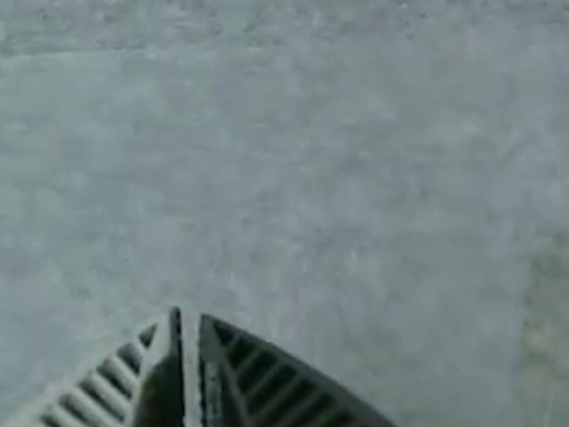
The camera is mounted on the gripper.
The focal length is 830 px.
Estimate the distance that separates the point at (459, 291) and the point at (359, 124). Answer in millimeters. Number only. 101
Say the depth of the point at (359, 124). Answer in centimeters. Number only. 39.4
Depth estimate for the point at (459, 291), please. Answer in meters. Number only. 0.331
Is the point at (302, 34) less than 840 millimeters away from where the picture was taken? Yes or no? yes
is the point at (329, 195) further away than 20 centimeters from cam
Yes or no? yes
